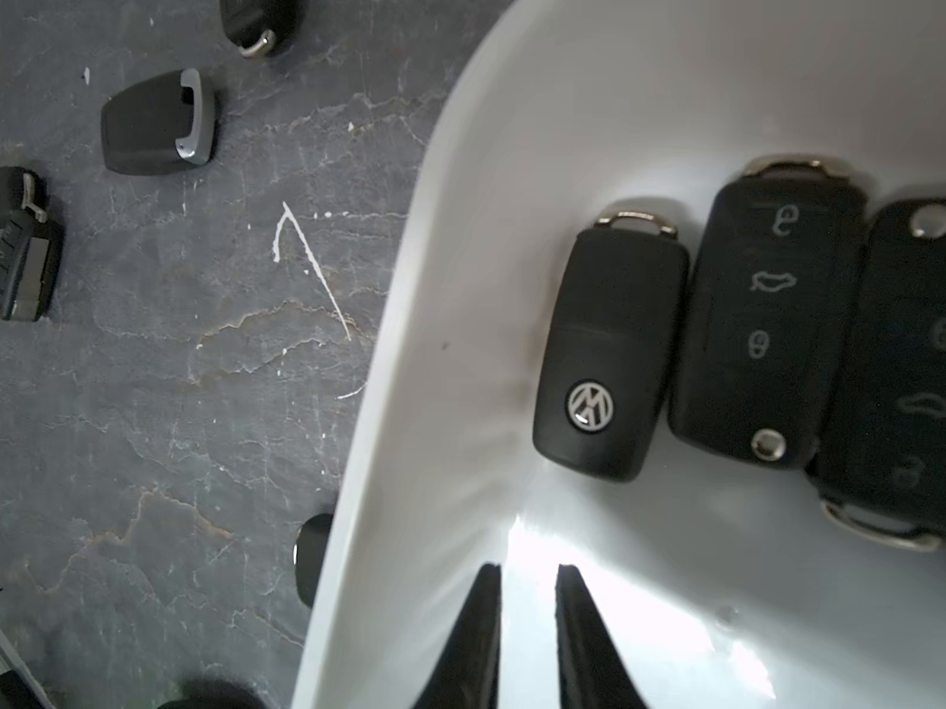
[INFO] breadth of the black car keys: 3.2 centimeters
[INFO] distance between the white rounded plastic storage box at pixel (x=410, y=318) and the black car keys at pixel (x=606, y=369): 5.3 centimeters
[INFO] the white rounded plastic storage box depth: 7.3 centimeters
[INFO] viewer distance to the black car keys: 10.4 centimeters
